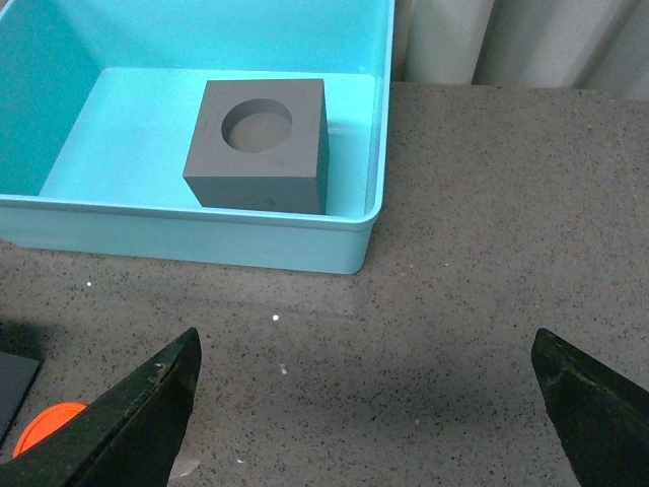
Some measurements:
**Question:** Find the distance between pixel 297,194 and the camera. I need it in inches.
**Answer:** Approximately 10.9 inches.

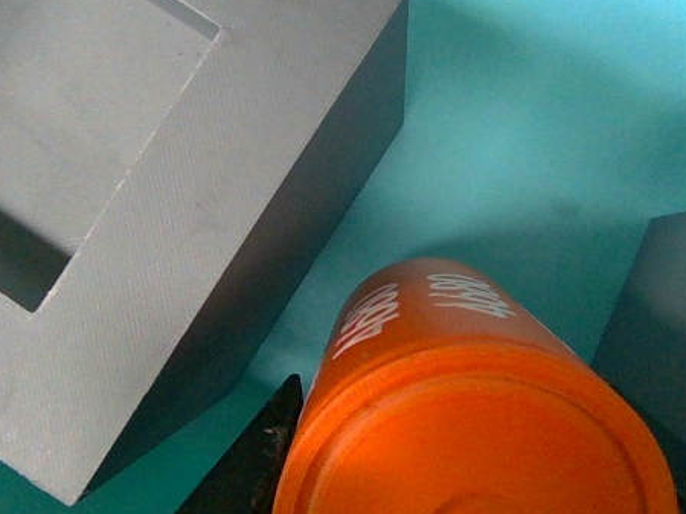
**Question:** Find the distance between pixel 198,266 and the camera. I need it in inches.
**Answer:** Approximately 3.4 inches.

